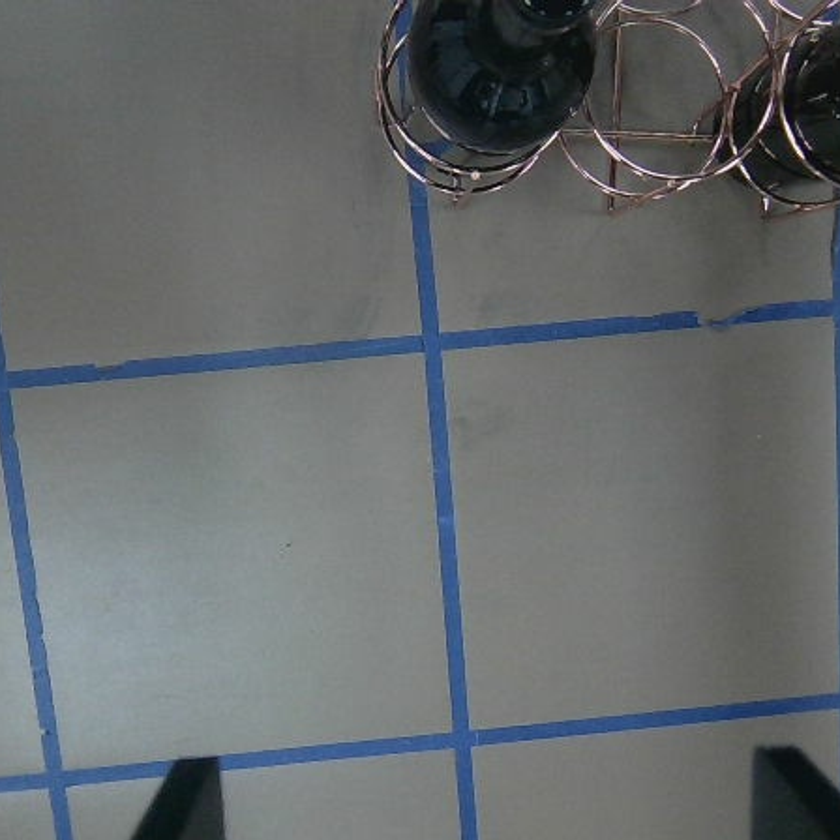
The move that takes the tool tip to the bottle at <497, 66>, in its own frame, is 16 mm to the right, 178 mm up and 158 mm forward.
